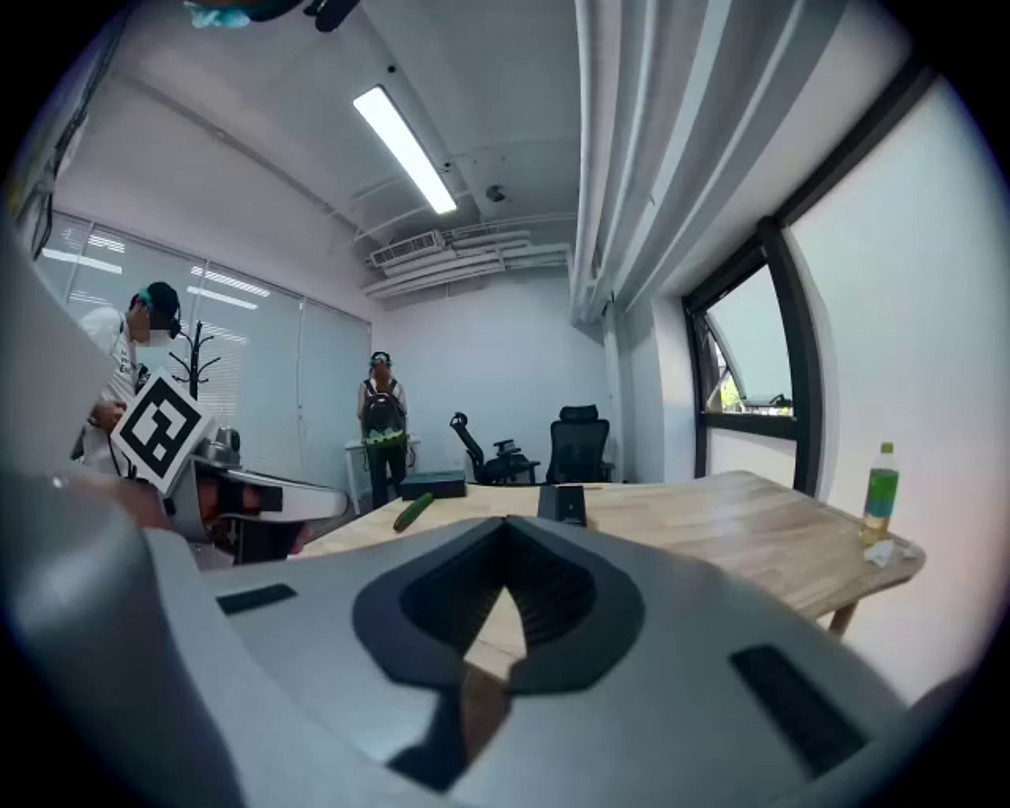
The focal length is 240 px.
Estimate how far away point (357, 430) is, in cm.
273.2
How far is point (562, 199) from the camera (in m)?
2.09
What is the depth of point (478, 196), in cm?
191.6
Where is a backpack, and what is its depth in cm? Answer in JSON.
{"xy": [382, 418], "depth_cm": 169.4}
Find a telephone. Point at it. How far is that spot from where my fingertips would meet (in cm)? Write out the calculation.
Where the fingertips would meet: at (489, 511), depth ≈ 10.7 cm
Telephone: at (564, 502), depth ≈ 55.3 cm
Ahead = object depth - fingertip depth = 55.3 - 10.7 = 44.6 cm
Right of the fingertips ≈ 15.4 cm
Down from the fingertips ≈ 20.1 cm
Total distance = √(ahead² + right² + down²) = √(44.6² + 15.4² + 20.1²) = 51.3 cm
